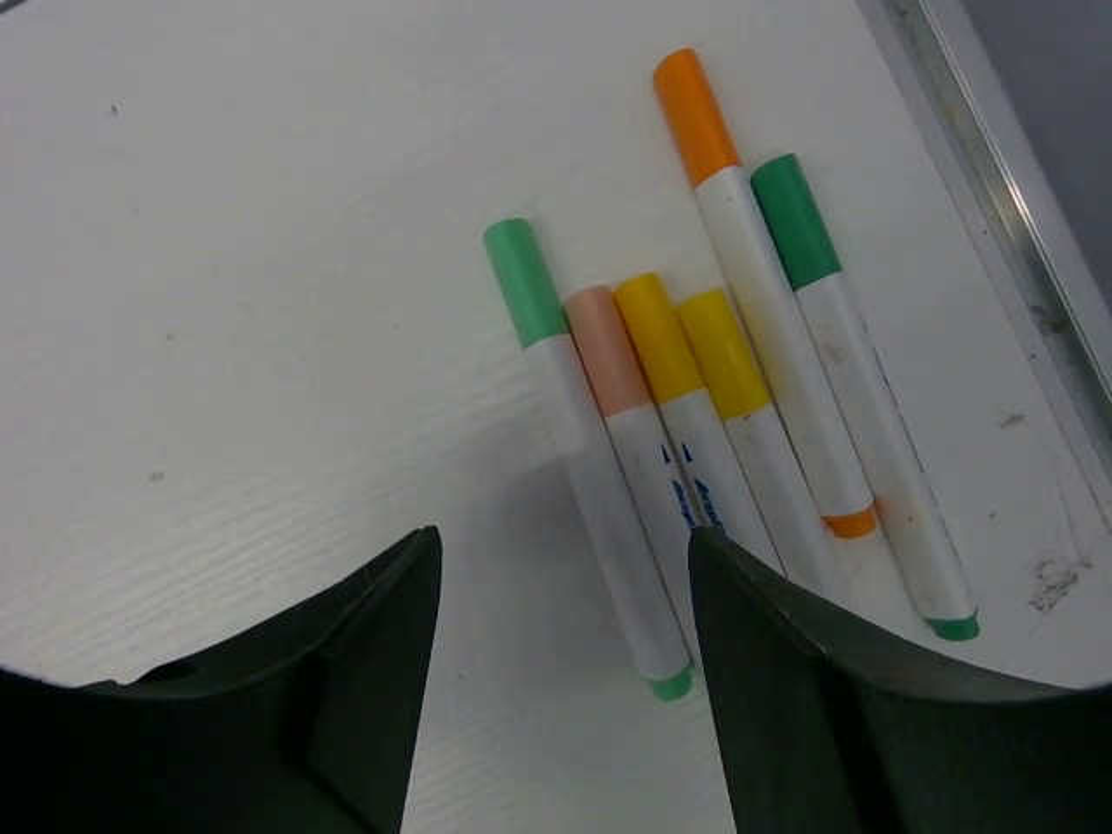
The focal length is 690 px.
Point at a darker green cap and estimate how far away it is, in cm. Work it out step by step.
Position in the image: (796, 218)
Opposite edges: (770, 160), (817, 280)
Size in the image = √((817 - 770)² + (280 - 160)²) = 129 px
Actual size ≈ 3.0 cm
Distance from the camera = focal length × actual size / size in the image = 690 × 3.0 / 129 = 16.0 cm
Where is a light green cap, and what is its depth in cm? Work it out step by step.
Position in the image: (511, 259)
Opposite edges: (503, 222), (545, 337)
Size in the image = √((545 - 503)² + (337 - 222)²) = 122 px
Actual size ≈ 2.9 cm
Distance from the camera = focal length × actual size / size in the image = 690 × 2.9 / 122 = 16.4 cm
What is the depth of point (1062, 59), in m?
0.169
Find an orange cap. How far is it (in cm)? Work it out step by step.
Position in the image: (695, 115)
Opposite edges: (670, 54), (715, 172)
Size in the image = √((715 - 670)² + (172 - 54)²) = 126 px
Actual size ≈ 3.0 cm
Distance from the camera = focal length × actual size / size in the image = 690 × 3.0 / 126 = 16.4 cm
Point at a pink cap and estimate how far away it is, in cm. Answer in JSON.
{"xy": [600, 344], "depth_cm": 16.2}
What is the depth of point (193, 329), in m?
0.176
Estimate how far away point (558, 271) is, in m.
0.171
